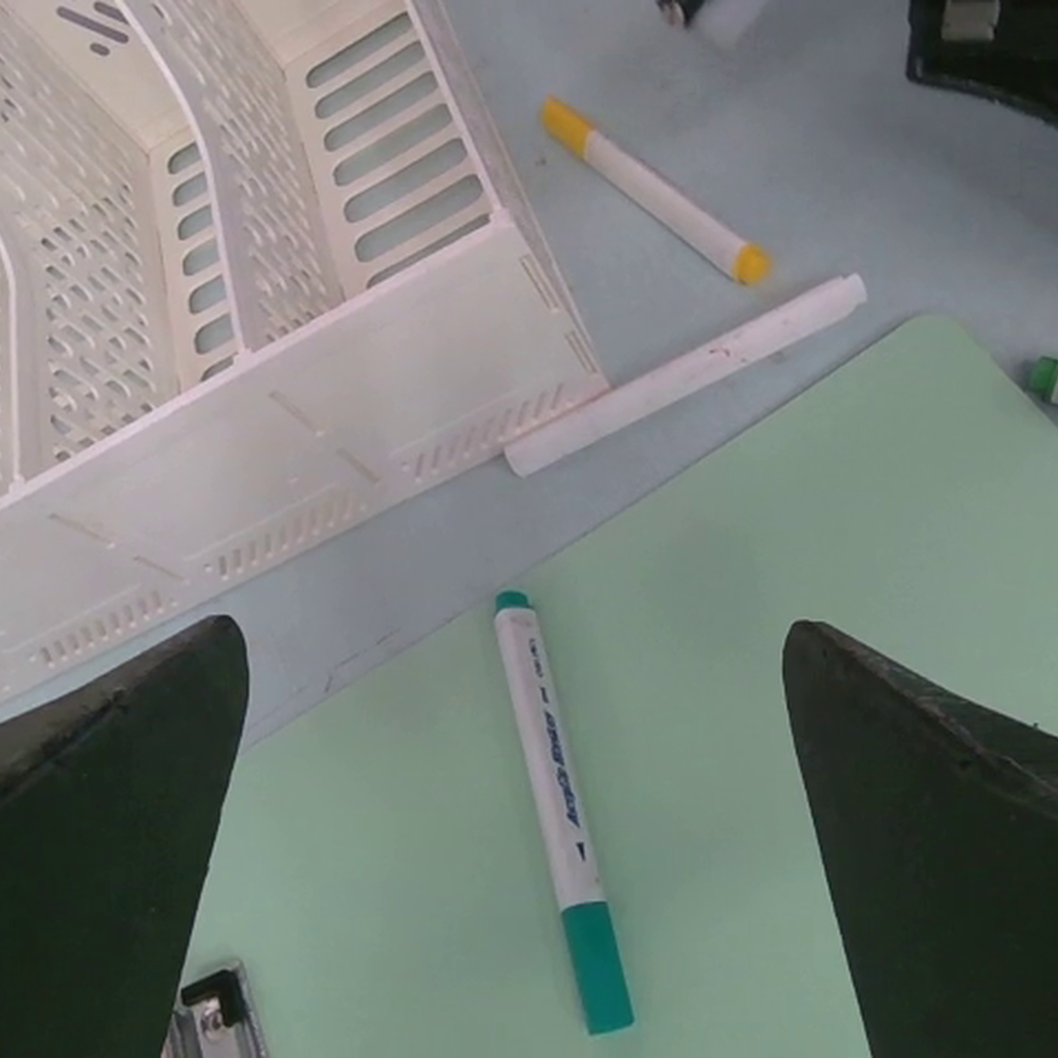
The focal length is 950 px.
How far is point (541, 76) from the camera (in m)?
0.387
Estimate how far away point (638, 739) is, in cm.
26.7
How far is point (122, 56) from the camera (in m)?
0.426
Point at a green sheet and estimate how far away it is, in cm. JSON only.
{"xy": [900, 516], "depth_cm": 26.3}
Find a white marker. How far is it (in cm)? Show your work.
Pixel: (821, 307)
Opposite edges: (510, 464), (862, 286)
Apparent size = sqrt((862 - 510)**2 + (464 - 286)**2) = 394 px
Physical size ~ 12.1 cm
Depth = focal length * physical size / apparent size = 950 * 12.1 / 394 = 29.2 cm
